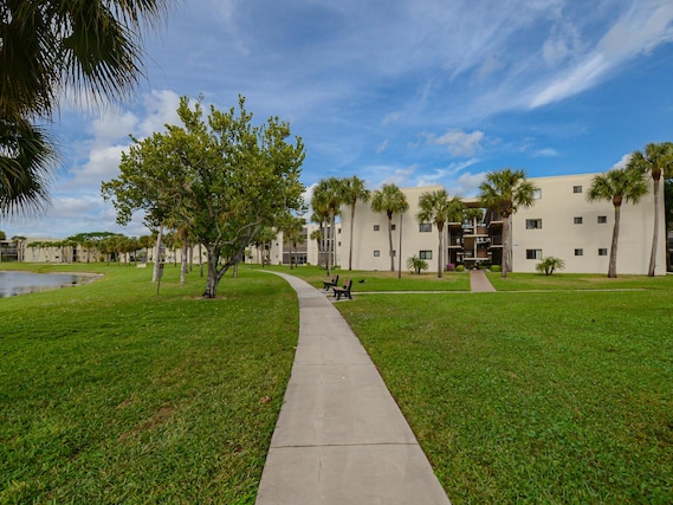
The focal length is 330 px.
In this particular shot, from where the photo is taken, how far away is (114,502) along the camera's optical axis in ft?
8.34

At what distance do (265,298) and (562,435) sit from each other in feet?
43.5

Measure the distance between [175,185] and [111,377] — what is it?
10590mm

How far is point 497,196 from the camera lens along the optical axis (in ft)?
98.2

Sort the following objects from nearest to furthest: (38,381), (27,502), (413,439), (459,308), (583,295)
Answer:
(27,502) < (413,439) < (38,381) < (459,308) < (583,295)

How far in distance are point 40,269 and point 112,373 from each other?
8428cm

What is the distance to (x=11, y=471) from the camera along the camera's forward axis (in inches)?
115

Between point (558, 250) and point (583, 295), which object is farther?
point (558, 250)

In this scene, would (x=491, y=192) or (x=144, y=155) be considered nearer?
(x=144, y=155)

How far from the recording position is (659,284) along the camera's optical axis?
21.9 metres

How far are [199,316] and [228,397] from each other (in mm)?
6897

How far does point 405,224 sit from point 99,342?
3439 cm

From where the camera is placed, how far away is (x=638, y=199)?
1143 inches

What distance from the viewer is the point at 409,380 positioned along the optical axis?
5.26m

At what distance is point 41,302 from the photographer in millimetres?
15990

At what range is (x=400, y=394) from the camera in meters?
4.71

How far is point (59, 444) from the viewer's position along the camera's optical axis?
3.33 metres

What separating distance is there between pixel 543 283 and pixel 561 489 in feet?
80.4

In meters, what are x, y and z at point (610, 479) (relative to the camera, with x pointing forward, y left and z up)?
(2.96, -2.39, -1.99)

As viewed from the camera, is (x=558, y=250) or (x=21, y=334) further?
(x=558, y=250)

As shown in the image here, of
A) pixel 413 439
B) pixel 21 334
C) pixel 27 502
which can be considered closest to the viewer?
pixel 27 502

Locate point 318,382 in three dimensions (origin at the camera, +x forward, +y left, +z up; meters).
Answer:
(5.12, 0.28, -2.01)

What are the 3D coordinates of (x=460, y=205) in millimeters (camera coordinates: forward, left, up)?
(32808, -12115, 4643)
